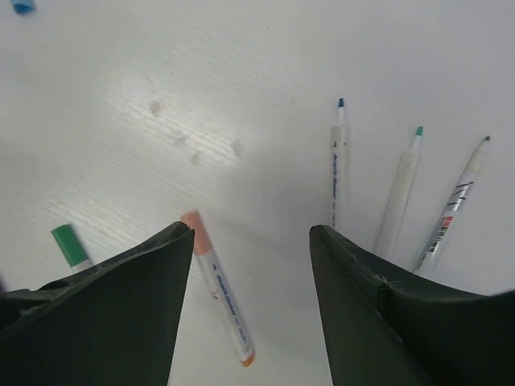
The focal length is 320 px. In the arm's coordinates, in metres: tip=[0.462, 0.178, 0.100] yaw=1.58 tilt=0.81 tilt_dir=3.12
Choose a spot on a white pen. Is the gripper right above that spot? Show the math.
White pen: at (426, 263)
Spot straight below the gripper: (248, 209)
Gap right in the picture: about 0.133 m
Gap up in the picture: about -0.040 m
Picture right, in the arm's axes = (cos(yaw), sin(yaw)) = (cos(1.58), sin(1.58)) = (-0.009, 1.000)
Picture up, in the arm's axes = (-sin(yaw), cos(yaw)) = (-1.000, -0.009)
Move = gap right * picture right + gap up * picture up = 0.133 * (-0.009, 1.000) + (-0.040) * (-1.000, -0.009) = (0.039, 0.133) m
New position = tip + move = (0.462, 0.178) + (0.039, 0.133) = (0.501, 0.311) m
Length of the move = sqrt(0.039^2 + 0.133^2) = 0.139 m
Lined up (within 0.02 m)? 0.139 >= 0.02, so no
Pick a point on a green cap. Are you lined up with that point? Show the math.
Green cap: at (63, 233)
Spot straight below the gripper: (248, 209)
Gap right in the picture: about -0.135 m
Gap up in the picture: about -0.018 m
Picture right, in the arm's axes = (cos(yaw), sin(yaw)) = (cos(1.58), sin(1.58)) = (-0.009, 1.000)
Picture up, in the arm's axes = (-sin(yaw), cos(yaw)) = (-1.000, -0.009)
Move = gap right * picture right + gap up * picture up = -0.135 * (-0.009, 1.000) + (-0.018) * (-1.000, -0.009) = (0.019, -0.135) m
New position = tip + move = (0.462, 0.178) + (0.019, -0.135) = (0.481, 0.043) m
Length of the move = sqrt(0.019^2 + (-0.135)^2) = 0.136 m
Lined up (within 0.02 m)? 0.136 >= 0.02, so no
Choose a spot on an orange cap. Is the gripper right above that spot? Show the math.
Orange cap: at (191, 219)
Spot straight below the gripper: (248, 209)
Gap right in the picture: about -0.042 m
Gap up in the picture: about -0.008 m
Picture right, in the arm's axes = (cos(yaw), sin(yaw)) = (cos(1.58), sin(1.58)) = (-0.009, 1.000)
Picture up, in the arm's axes = (-sin(yaw), cos(yaw)) = (-1.000, -0.009)
Move = gap right * picture right + gap up * picture up = -0.042 * (-0.009, 1.000) + (-0.008) * (-1.000, -0.009) = (0.008, -0.042) m
New position = tip + move = (0.462, 0.178) + (0.008, -0.042) = (0.470, 0.136) m
Length of the move = sqrt(0.008^2 + (-0.042)^2) = 0.043 m
Lined up (within 0.02 m)? 0.043 >= 0.02, so no
